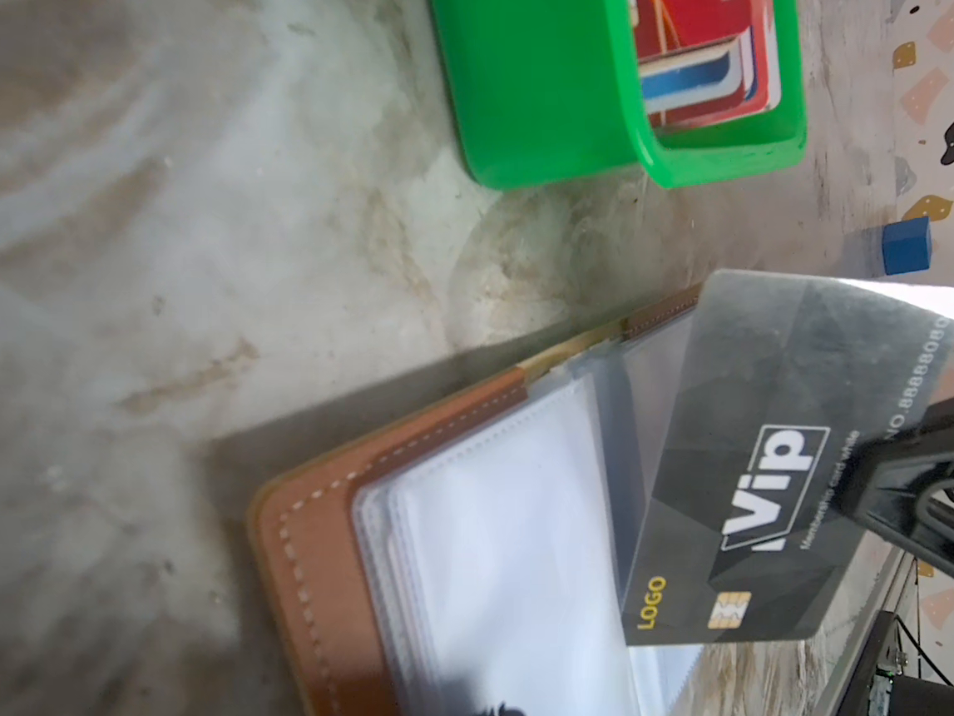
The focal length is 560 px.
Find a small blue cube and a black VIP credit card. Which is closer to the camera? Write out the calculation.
Small blue cube: pixel (907, 236), depth ≈ 45.7 cm
Black VIP credit card: pixel (813, 365), depth ≈ 10.8 cm
Comparison: 10.8 < 45.7
Answer: black VIP credit card
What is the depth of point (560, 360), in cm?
12.4
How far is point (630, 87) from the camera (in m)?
0.077
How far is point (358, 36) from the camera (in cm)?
9.3
